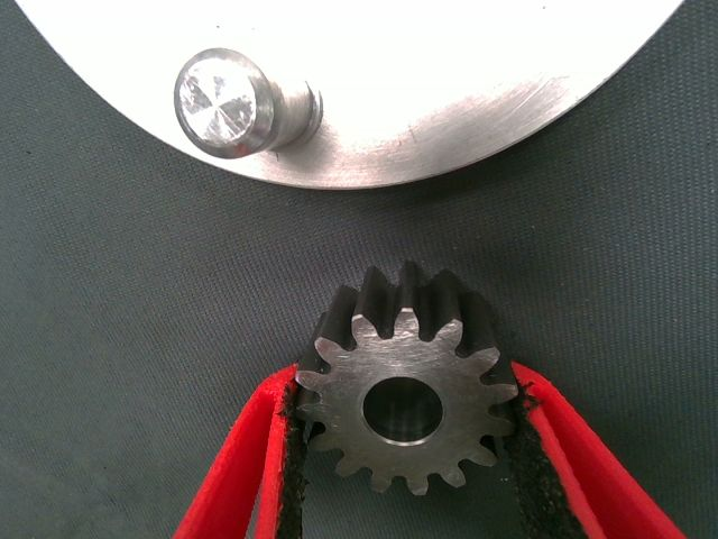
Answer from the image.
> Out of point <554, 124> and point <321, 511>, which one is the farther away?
Point <321, 511>.
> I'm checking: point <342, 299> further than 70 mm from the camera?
Yes.
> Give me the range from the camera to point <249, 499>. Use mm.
75 mm.
